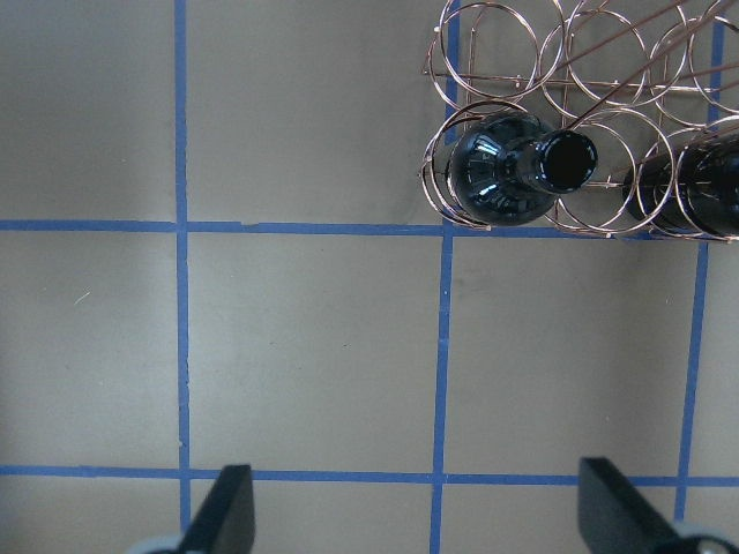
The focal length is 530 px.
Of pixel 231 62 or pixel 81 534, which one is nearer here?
pixel 231 62

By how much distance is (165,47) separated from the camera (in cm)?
47.3

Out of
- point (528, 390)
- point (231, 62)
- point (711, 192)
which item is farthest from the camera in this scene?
point (528, 390)

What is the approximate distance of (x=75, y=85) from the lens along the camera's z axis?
18.76 inches

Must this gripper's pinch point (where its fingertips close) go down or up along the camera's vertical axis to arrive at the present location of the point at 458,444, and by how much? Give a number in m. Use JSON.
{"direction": "down", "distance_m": 0.105}

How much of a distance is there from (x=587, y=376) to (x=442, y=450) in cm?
15.5

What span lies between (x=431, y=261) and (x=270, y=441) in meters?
0.231

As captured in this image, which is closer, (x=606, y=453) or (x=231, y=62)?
(x=231, y=62)

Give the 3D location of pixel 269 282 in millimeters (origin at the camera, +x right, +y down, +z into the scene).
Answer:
(-99, 8, 496)

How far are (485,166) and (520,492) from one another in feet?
1.156

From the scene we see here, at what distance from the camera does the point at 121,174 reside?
48.5cm

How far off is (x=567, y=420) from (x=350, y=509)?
0.745ft

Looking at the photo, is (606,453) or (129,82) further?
(606,453)

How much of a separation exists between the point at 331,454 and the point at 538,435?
200 mm

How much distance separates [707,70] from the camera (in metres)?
0.471

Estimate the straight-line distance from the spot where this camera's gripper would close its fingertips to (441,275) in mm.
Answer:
345

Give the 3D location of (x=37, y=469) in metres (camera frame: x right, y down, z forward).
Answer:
(-0.330, 0.191, 0.516)

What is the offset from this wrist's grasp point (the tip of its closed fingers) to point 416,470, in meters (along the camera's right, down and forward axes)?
(0.028, 0.131, 0.357)

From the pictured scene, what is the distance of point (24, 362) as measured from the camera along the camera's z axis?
0.504 metres

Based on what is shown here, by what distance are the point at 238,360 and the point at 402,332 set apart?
0.515 feet

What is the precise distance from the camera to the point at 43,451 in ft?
1.685

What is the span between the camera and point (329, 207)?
489 millimetres

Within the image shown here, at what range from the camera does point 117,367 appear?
505 mm

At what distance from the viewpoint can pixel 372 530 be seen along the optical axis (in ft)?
1.716

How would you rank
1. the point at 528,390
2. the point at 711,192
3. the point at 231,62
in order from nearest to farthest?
the point at 711,192, the point at 231,62, the point at 528,390

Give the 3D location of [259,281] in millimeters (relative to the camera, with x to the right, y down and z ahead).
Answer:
(-109, 7, 496)

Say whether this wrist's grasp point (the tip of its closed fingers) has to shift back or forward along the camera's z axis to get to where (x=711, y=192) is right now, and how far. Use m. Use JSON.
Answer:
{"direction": "forward", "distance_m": 0.189}
